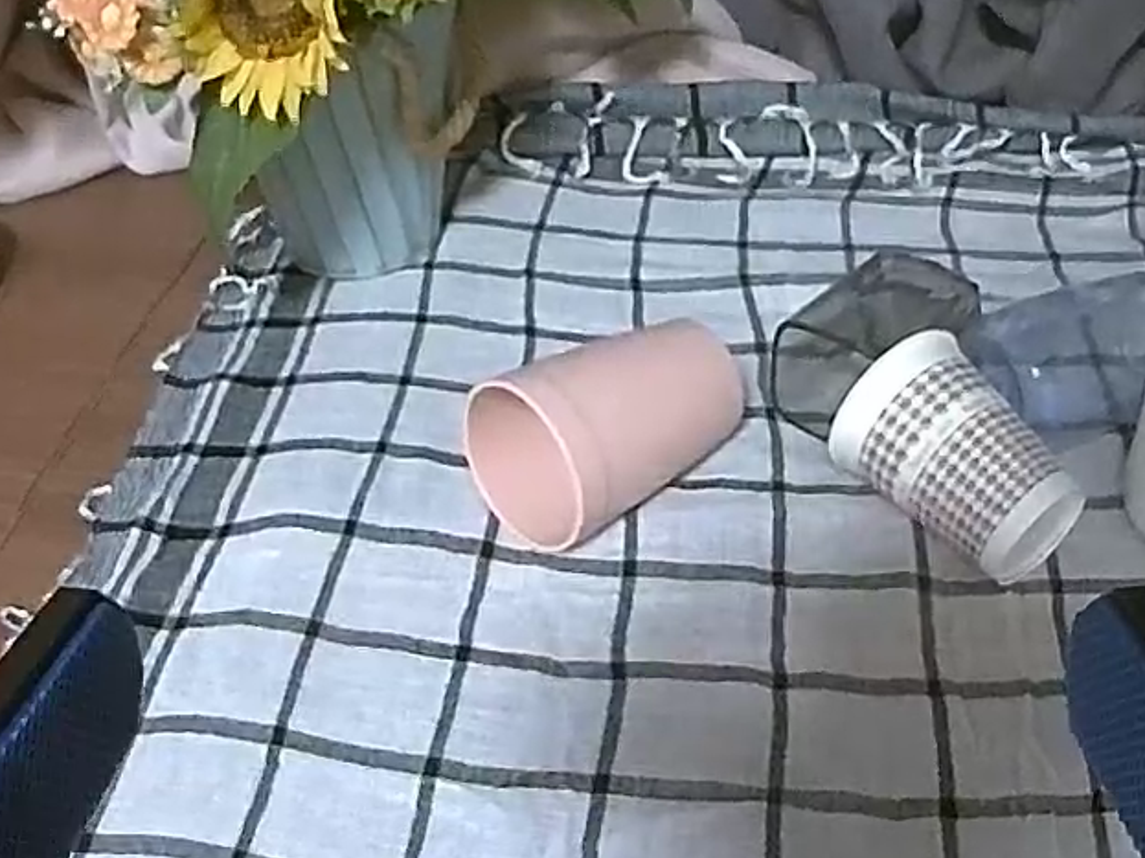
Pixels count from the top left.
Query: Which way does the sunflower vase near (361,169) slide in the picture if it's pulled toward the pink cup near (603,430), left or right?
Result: right
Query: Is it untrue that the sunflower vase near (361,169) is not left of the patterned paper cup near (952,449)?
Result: yes
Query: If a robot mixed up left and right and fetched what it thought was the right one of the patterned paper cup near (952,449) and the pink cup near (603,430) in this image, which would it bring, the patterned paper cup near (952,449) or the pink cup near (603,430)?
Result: the pink cup
